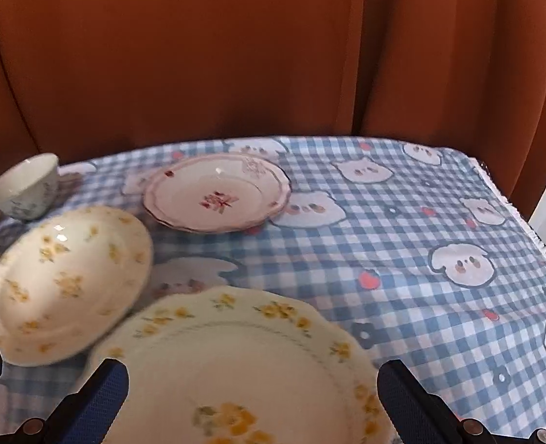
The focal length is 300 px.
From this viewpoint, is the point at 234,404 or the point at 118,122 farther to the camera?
the point at 118,122

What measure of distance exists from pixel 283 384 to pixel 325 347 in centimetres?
4.1

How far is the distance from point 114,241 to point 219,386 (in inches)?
7.38

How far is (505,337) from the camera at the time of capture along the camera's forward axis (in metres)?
0.237

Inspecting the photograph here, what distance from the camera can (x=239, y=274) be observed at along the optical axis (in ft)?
0.937

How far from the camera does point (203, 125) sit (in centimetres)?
51.1

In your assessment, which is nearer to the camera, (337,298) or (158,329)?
(158,329)

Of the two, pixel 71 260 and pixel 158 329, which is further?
pixel 71 260

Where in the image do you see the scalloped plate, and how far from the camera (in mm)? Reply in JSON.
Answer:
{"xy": [235, 430], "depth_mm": 165}

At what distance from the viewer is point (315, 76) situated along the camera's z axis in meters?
0.475

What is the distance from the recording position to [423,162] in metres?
0.536

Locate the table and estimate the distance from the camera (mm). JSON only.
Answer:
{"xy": [449, 235], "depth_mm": 365}

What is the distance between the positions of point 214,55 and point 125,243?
33.9 centimetres

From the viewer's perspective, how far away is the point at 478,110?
552 millimetres

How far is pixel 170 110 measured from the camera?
18.80 inches

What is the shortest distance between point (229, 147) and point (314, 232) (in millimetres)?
244

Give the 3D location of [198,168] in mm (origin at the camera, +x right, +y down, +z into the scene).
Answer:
(-101, -76, 406)

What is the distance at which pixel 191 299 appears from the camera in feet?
0.717

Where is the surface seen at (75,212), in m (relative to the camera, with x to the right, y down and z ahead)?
(-0.233, -0.021, 0.303)
